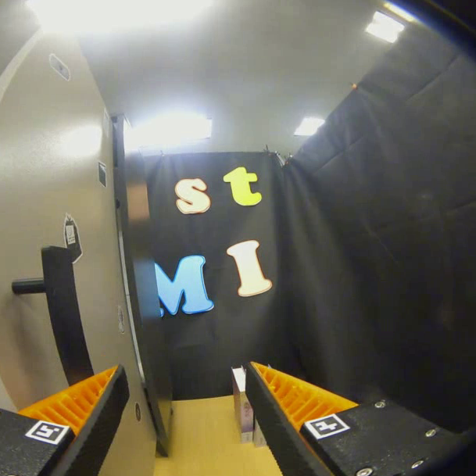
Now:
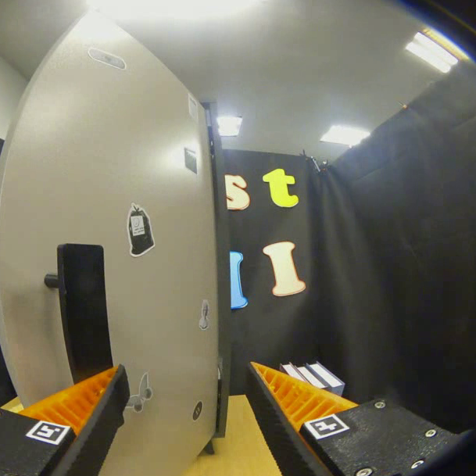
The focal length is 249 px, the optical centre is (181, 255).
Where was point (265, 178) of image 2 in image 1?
[226, 178]
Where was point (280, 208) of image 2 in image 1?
[242, 207]
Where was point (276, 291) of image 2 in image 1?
[241, 291]
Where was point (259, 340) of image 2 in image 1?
[228, 343]
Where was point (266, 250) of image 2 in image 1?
[230, 251]
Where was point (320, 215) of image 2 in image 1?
[285, 210]
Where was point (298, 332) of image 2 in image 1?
[268, 333]
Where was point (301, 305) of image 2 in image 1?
[269, 304]
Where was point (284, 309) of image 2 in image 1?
[251, 309]
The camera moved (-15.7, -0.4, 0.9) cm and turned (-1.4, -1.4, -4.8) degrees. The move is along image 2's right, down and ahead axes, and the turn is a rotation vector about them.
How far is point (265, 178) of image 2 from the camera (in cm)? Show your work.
Match in image 1: (226, 178)
Lens distortion: too large to triangulate
Depth by eye: about 131.1 cm
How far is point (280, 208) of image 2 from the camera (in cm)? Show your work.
Match in image 1: (242, 207)
Lens distortion: too large to triangulate
Depth by eye: about 125.0 cm
